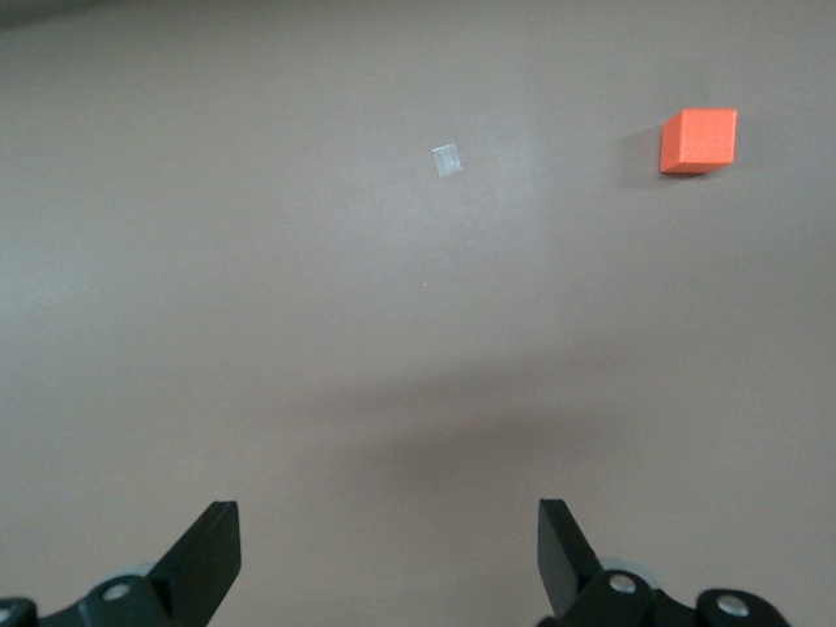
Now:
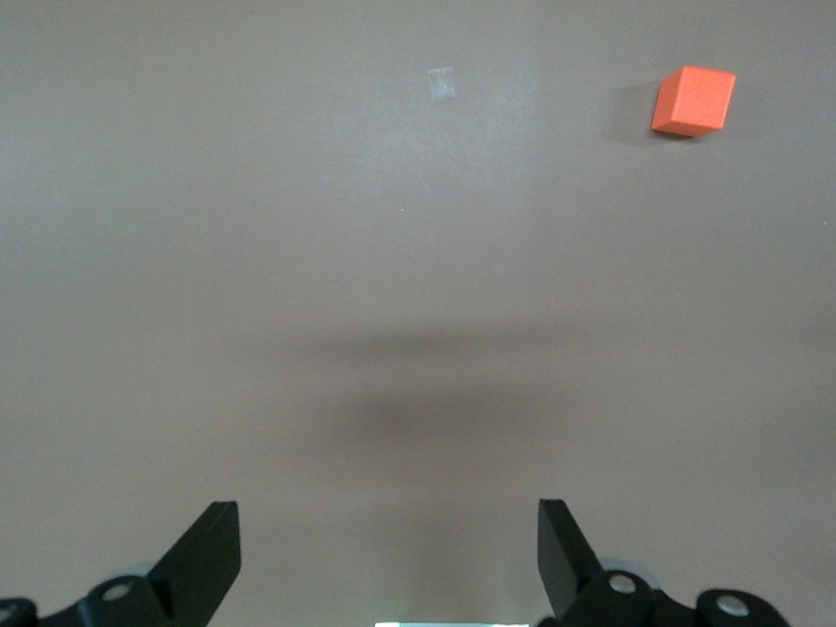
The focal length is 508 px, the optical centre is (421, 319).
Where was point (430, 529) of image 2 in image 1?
[496, 607]
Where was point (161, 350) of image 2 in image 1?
[206, 450]
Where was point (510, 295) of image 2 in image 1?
[544, 354]
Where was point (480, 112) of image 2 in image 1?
[488, 181]
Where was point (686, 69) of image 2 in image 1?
[685, 112]
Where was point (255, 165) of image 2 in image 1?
[279, 260]
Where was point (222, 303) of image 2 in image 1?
[261, 397]
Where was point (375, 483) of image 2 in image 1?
[433, 564]
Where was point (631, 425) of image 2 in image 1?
[692, 472]
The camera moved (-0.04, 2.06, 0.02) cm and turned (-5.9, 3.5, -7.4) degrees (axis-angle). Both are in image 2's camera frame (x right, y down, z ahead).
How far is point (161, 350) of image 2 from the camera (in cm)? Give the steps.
Same point in image 1: (206, 450)
Lens distortion: small
Without the rotation = (206, 450) rotated by (5.9, -3.5, 7.4) degrees = (161, 368)
Parallax in y = 368 − 350 = 18 px
Pixels from centre = 368 − 319 = 49 px
Depth = (focal length × move down − pixels from centre × move ahead) ÷ parallax = (508 × 2.06 − 49 × 0.02) ÷ 18 = (1046.48 − 0.98) ÷ 18 = 1045.5 ÷ 18 = 58.1 cm
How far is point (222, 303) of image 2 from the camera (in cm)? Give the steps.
Same point in image 1: (261, 397)
Lens distortion: small
Without the rotation = (261, 397) rotated by (5.9, -3.5, 7.4) degrees = (222, 322)
Parallax in y = 322 − 303 = 19 px
Pixels from centre = 322 − 319 = 3 px
Depth = (focal length × move down − pixels from centre × move ahead) ÷ parallax = (508 × 2.06 − 3 × 0.02) ÷ 19 = (1046.48 − 0.06) ÷ 19 = 1046.42 ÷ 19 = 55.1 cm
